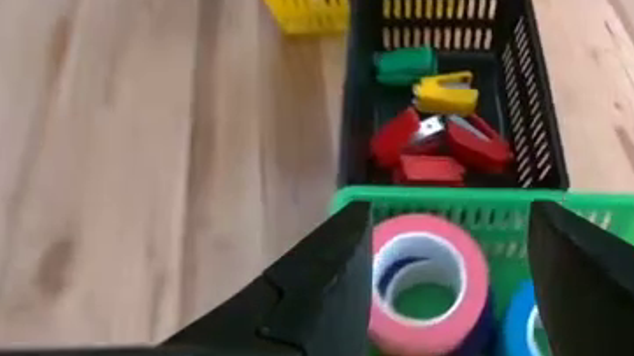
fingertips to the black bin at pixel 520,72:
24.9 cm
